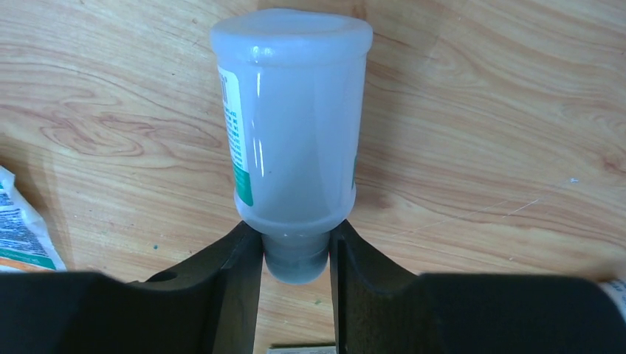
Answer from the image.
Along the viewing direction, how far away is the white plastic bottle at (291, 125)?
8.6 cm
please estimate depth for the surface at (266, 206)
10.0 cm
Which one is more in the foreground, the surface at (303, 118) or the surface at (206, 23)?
The surface at (303, 118)
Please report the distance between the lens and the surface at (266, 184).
9.6 cm
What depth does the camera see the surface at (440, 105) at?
12.4 cm
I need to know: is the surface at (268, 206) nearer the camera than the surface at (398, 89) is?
Yes
